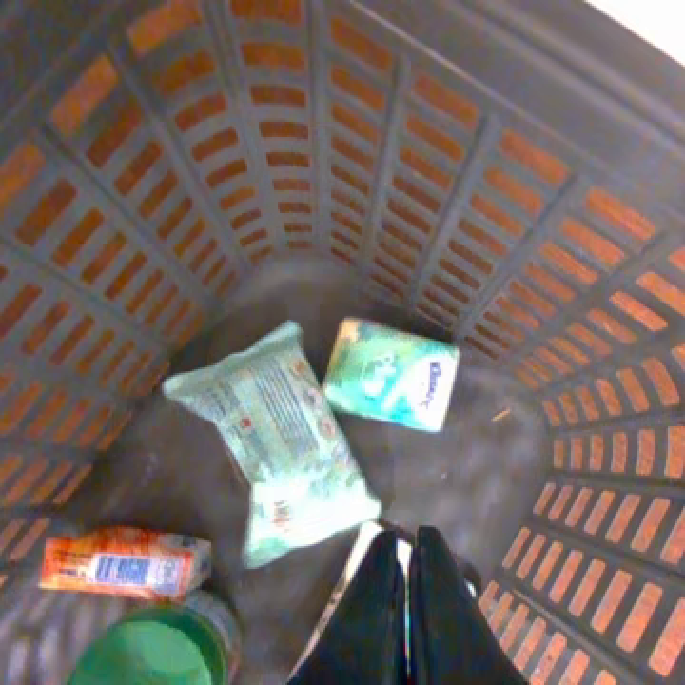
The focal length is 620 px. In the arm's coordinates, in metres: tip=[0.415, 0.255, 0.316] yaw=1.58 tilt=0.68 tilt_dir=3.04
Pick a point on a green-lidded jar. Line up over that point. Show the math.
Green-lidded jar: at (172, 645)
Where the gripper would land: (365, 500)
Gap right in the picture ≈ -0.090 m
Gap up in the picture ≈ -0.064 m
Picture right, in the arm's axes = (cos(yaw), sin(yaw)) = (cos(1.58), sin(1.58)) = (-0.009, 1.000)
Picture up, in the arm's axes = (-sin(yaw), cos(yaw)) = (-1.000, -0.009)
Move = gap right × picture right + gap up × picture up = -0.090 × (-0.009, 1.000) + (-0.064) × (-1.000, -0.009) = (0.065, -0.089) m
Target = tip + move = (0.415, 0.255) + (0.065, -0.089) = (0.480, 0.166) m
Distance to move = √(0.065² + (-0.089)²) = 0.110 m
Lined up to begin with (within 0.02 m)? 0.110 ≥ 0.02, so no
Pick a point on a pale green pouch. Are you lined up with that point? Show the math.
Pale green pouch: at (255, 392)
Where the gripper would land: (365, 500)
Gap right in the picture ≈ -0.065 m
Gap up in the picture ≈ 0.061 m
Picture right, in the arm's axes = (cos(yaw), sin(yaw)) = (cos(1.58), sin(1.58)) = (-0.009, 1.000)
Picture up, in the arm's axes = (-sin(yaw), cos(yaw)) = (-1.000, -0.009)
Move = gap right × picture right + gap up × picture up = -0.065 × (-0.009, 1.000) + 0.061 × (-1.000, -0.009) = (-0.060, -0.066) m
Target = tip + move = (0.415, 0.255) + (-0.060, -0.066) = (0.355, 0.189) m
Distance to move = √((-0.060)² + (-0.066)²) = 0.089 m
Lined up (within 0.02 m)? 0.089 ≥ 0.02, so no
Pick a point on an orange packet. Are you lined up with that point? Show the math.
Orange packet: at (130, 562)
Where the gripper would land: (365, 500)
Gap right in the picture ≈ -0.120 m
Gap up in the picture ≈ -0.030 m
Picture right, in the arm's axes = (cos(yaw), sin(yaw)) = (cos(1.58), sin(1.58)) = (-0.009, 1.000)
Picture up, in the arm's axes = (-sin(yaw), cos(yaw)) = (-1.000, -0.009)
Move = gap right × picture right + gap up × picture up = -0.120 × (-0.009, 1.000) + (-0.030) × (-1.000, -0.009) = (0.031, -0.120) m
Target = tip + move = (0.415, 0.255) + (0.031, -0.120) = (0.446, 0.135) m
Distance to move = √(0.031² + (-0.120)²) = 0.124 m
Lined up (within 0.02 m)? 0.124 ≥ 0.02, so no
